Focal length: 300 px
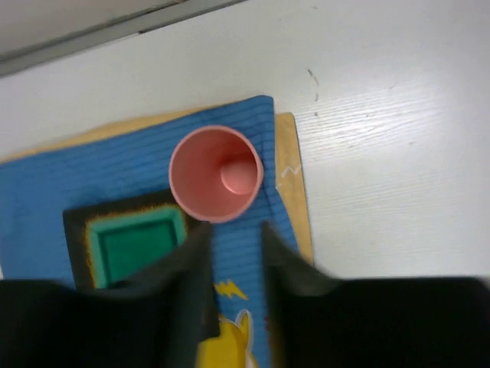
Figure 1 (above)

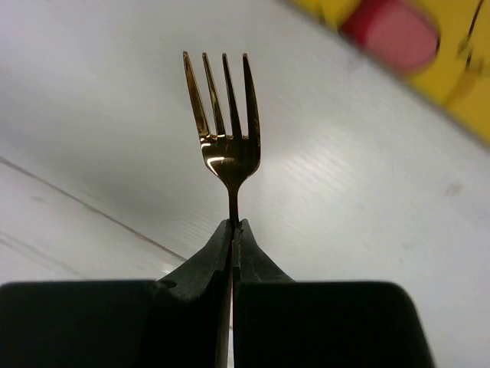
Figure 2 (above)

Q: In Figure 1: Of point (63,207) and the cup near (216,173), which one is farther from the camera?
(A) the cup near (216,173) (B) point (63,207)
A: B
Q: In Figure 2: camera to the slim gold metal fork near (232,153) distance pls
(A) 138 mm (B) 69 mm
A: A
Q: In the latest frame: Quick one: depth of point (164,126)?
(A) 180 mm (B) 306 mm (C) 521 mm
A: A
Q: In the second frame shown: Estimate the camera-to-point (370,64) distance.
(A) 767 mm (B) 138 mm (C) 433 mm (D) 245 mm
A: B
